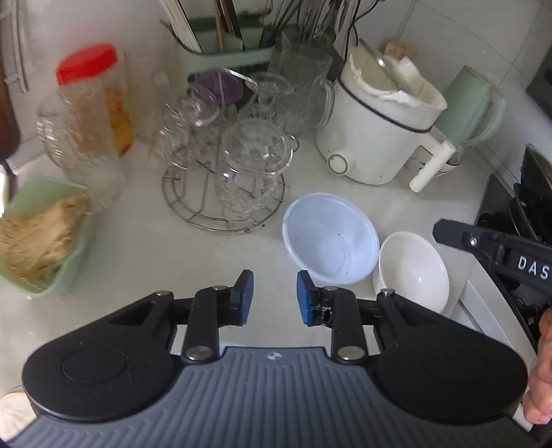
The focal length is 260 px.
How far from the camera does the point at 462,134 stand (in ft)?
1.70

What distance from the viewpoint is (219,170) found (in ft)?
0.83

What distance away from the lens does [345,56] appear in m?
0.63

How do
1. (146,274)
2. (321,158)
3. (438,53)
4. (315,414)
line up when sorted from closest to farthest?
1. (315,414)
2. (146,274)
3. (321,158)
4. (438,53)

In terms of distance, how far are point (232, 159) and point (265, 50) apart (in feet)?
0.85

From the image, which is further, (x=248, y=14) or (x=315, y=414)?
(x=248, y=14)

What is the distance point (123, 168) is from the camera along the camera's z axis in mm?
334

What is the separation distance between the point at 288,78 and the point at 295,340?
1.192 ft

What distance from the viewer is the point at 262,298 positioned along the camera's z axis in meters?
0.28

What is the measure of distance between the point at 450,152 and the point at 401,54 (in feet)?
2.02

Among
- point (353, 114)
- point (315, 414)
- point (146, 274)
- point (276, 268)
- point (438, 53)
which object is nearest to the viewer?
point (315, 414)

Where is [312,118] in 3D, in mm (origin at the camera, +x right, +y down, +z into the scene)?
(60, -163, 405)

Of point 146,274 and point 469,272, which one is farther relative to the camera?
point 469,272

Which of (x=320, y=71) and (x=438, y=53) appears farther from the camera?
(x=438, y=53)

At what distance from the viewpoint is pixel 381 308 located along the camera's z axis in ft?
0.29

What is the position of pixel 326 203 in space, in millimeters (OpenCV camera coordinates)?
(65, -18, 327)

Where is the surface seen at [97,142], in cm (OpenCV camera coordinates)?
(-21.3, -8.9, 24.9)

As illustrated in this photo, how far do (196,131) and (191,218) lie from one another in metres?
0.11

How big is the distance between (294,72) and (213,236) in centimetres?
27.0

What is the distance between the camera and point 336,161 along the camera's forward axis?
1.258ft

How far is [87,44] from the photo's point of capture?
9.15 inches

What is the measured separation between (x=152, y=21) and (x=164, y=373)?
0.43 metres

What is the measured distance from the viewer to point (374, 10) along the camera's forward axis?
0.53 m
